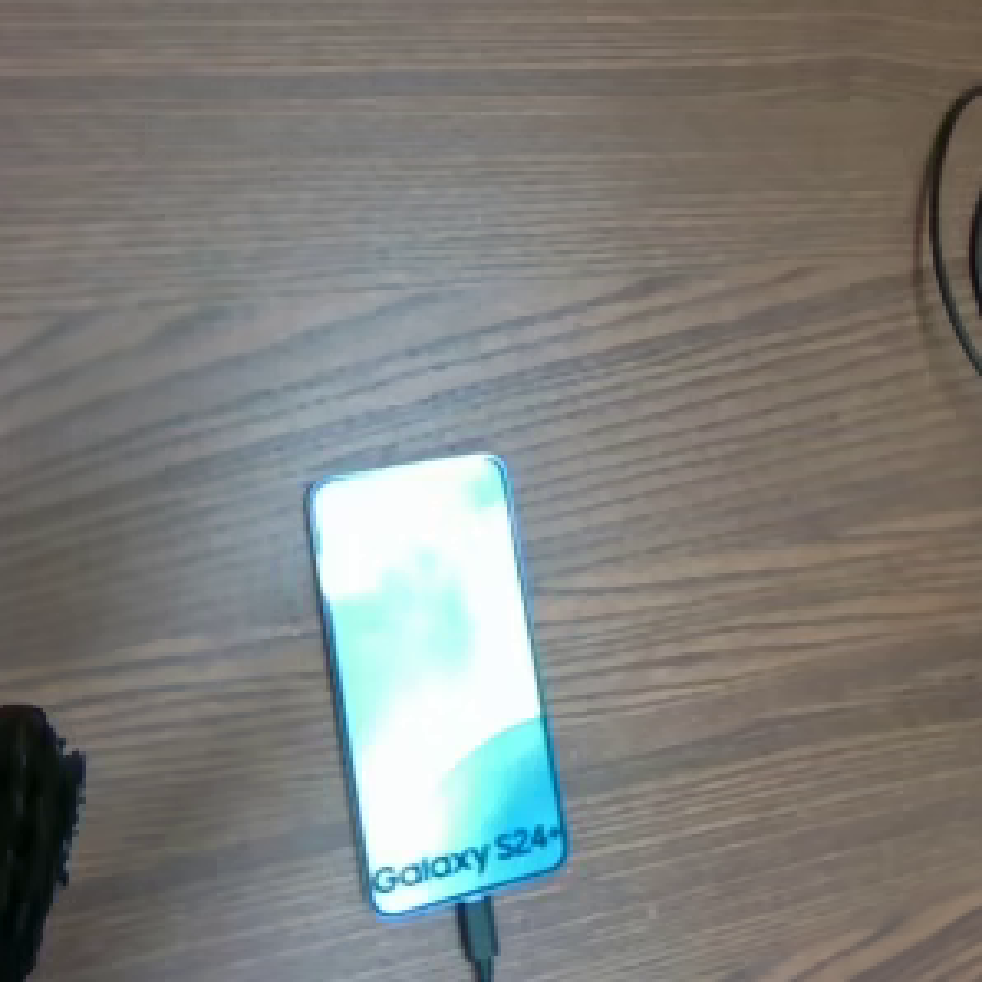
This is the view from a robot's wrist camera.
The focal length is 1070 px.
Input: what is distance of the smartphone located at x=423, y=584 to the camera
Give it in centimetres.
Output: Approximately 40.2 cm.
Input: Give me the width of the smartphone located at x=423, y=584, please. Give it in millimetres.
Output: 74 mm wide.
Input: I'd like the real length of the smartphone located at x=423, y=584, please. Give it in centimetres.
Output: It's about 15.9 cm long.
